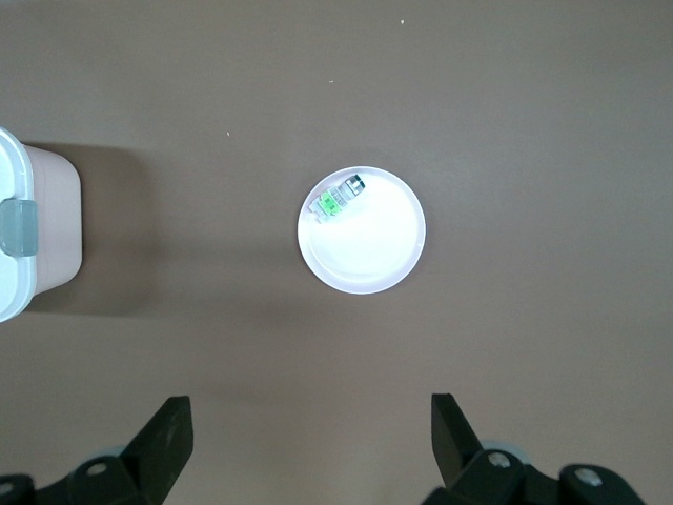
The plate at (363,251): nearer than 1m to the end effector's fingertips? Return JSON. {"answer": true}
